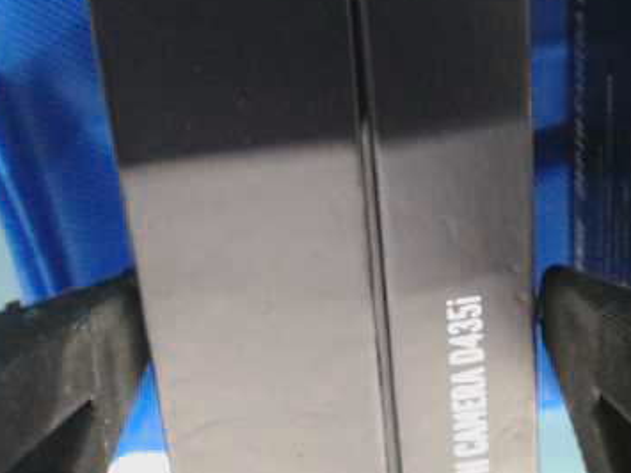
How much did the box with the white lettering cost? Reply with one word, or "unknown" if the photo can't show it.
Unknown
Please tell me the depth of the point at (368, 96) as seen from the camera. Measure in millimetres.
About 138 millimetres.
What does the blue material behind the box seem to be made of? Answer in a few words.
Woven fabric
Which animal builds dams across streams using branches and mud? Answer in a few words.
The beaver
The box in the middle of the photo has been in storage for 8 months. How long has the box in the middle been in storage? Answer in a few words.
8 months
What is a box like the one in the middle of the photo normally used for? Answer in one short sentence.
It is used to hold and protect a product.
